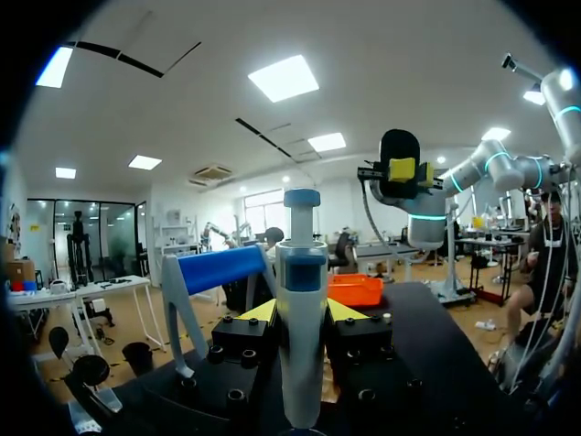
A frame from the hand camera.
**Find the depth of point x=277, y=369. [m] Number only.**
0.326

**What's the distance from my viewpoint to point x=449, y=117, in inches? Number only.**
80.3

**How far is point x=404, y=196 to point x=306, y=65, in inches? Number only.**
73.0

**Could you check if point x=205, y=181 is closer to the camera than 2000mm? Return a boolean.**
false

